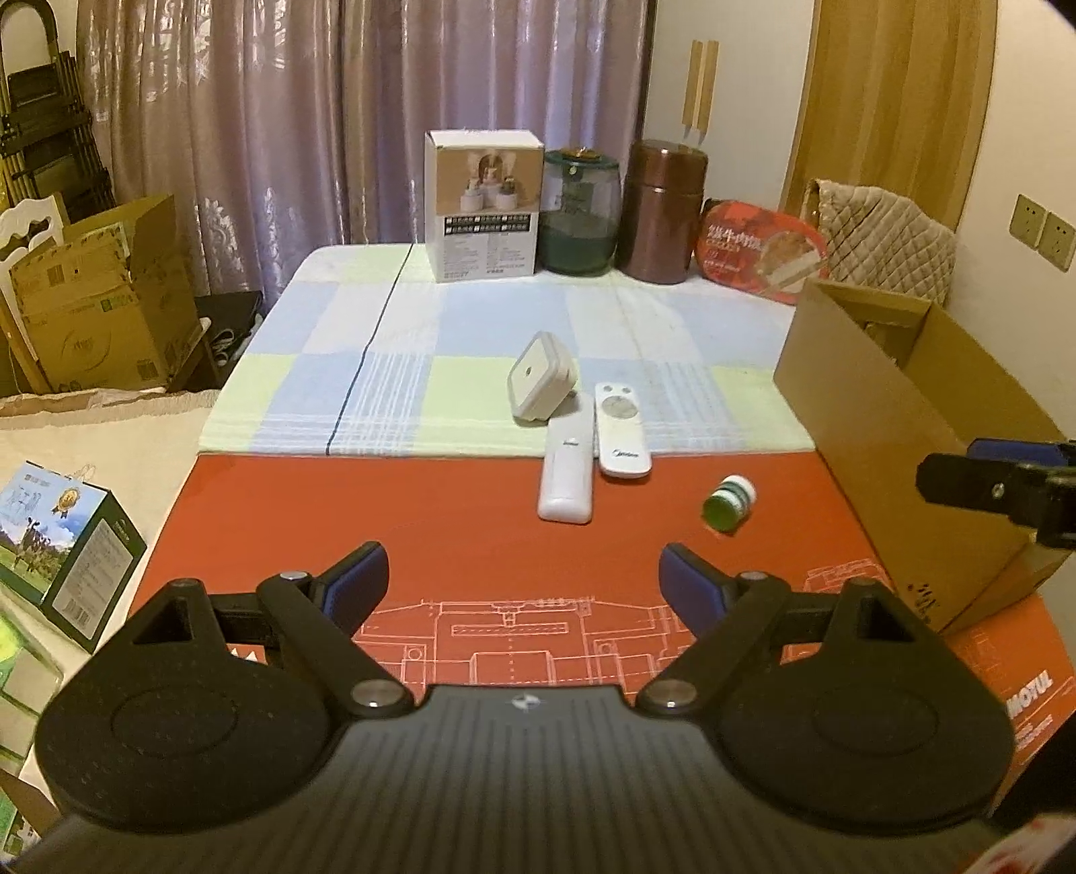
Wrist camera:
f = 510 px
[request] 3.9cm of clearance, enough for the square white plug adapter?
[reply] No.
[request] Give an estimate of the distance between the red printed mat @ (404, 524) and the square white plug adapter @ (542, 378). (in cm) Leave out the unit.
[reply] 16
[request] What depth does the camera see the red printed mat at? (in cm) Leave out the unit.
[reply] 35
